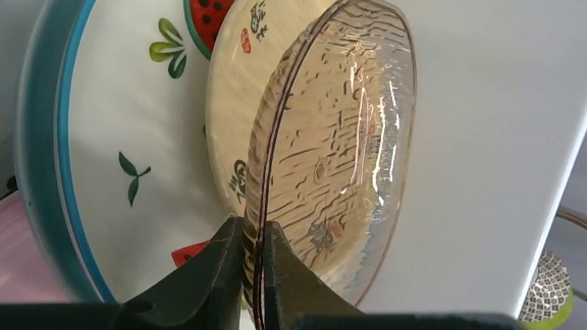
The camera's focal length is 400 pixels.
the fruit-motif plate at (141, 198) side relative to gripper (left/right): Left.
